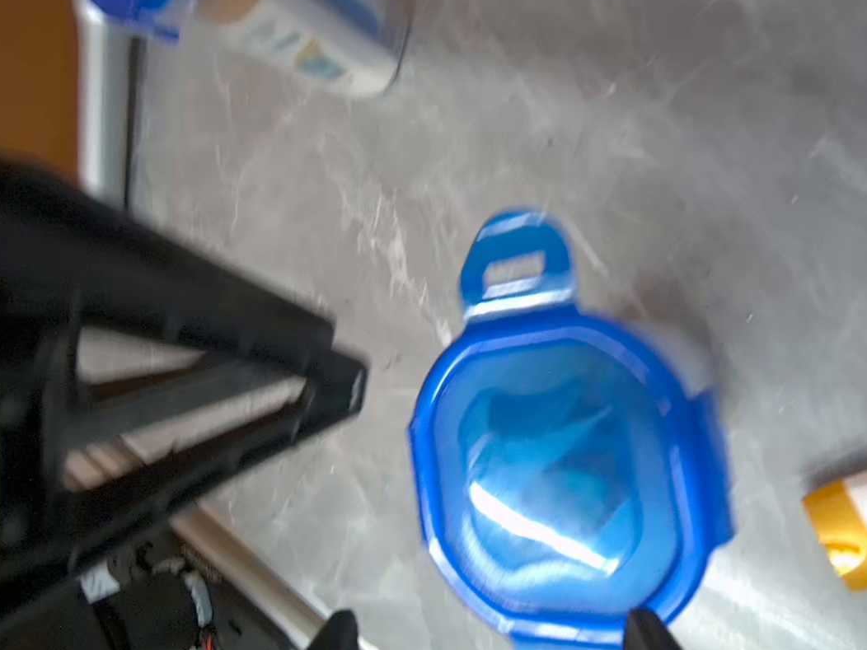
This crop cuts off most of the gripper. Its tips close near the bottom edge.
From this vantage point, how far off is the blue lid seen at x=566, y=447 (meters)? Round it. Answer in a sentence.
I'd say 0.14 m.
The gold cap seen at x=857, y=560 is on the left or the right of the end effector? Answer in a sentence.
I'd say right.
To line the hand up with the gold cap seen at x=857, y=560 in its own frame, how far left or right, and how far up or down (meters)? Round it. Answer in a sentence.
You'd move 0.14 m to the right and 0.09 m down.
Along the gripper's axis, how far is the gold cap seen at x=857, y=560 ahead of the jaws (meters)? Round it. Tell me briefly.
Still 0.10 m.
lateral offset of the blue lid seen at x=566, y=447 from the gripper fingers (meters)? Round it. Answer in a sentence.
That's 0.02 m to the right.
